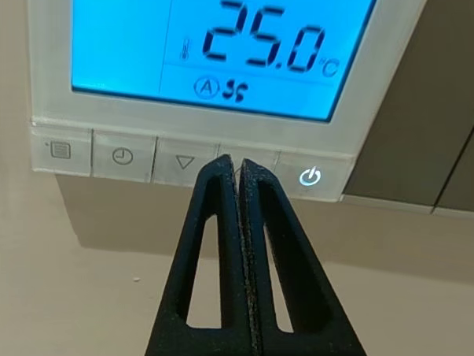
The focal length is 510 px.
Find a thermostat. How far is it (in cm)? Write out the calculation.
Position in the image: (223, 12)
Edge pixels: (29, 50), (403, 50)
Size in pixels = 403 - 29 = 374 px
Real size ≈ 8.6 cm
Depth = focal length · real size / size in pixels = 510 · 8.6 / 374 = 11.7 cm
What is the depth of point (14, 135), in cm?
14.8
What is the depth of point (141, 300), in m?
0.196
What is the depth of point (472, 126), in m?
0.135
